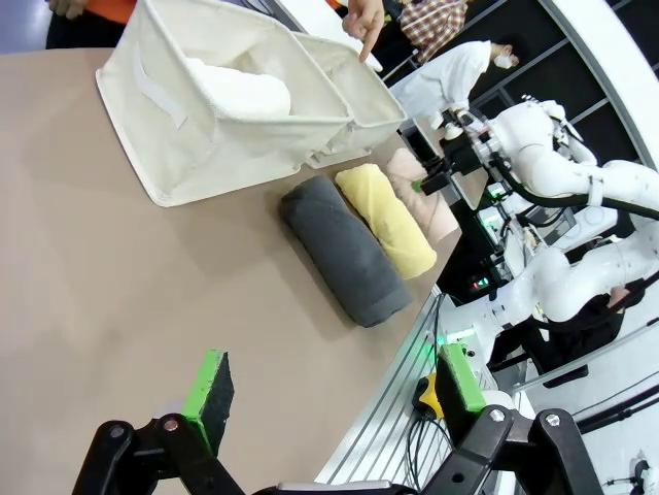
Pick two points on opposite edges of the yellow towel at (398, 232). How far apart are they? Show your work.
Actual size ≈ 21.4 cm
Opposite edges: (353, 169), (425, 271)
Apparent size = sqrt((425 - 353)^2 + (271 - 169)^2) = 125 px
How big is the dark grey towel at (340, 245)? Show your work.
Actual size ≈ 20.5 cm
Opposite edges: (300, 185), (388, 318)
Apparent size = sqrt((388 - 300)^2 + (318 - 185)^2) = 159 px
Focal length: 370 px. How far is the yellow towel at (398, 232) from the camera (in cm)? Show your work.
Distance = focal length * actual size / apparent size = 370 * 21.4 / 125 = 63.3 cm
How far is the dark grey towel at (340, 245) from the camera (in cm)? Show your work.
Distance = focal length * actual size / apparent size = 370 * 20.5 / 159 = 47.7 cm
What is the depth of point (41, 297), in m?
0.237
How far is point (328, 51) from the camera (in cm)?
69.4
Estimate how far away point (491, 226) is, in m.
1.929
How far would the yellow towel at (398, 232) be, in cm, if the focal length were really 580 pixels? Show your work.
Distance = focal length * actual size / apparent size = 580 * 21.4 / 125 = 99.3 cm
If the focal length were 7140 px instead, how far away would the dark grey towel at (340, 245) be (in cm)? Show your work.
Distance = focal length * actual size / apparent size = 7140 * 20.5 / 159 = 920.6 cm
